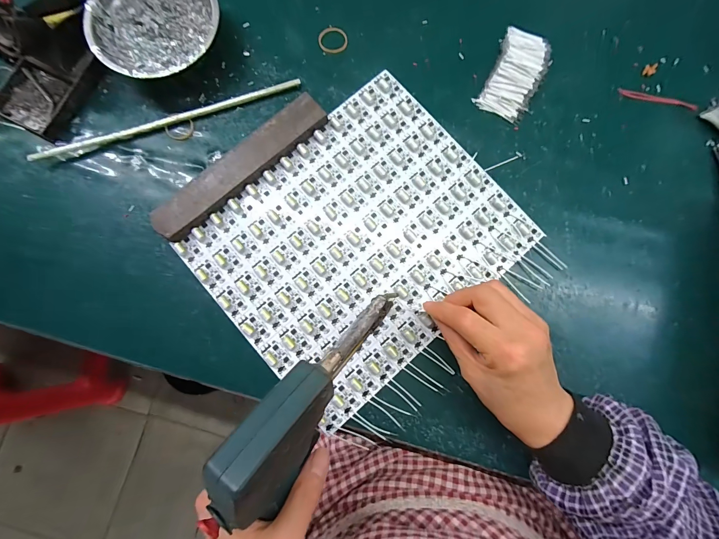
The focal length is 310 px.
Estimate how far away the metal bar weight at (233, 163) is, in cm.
31.0
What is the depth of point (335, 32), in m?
0.34
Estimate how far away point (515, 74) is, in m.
0.32
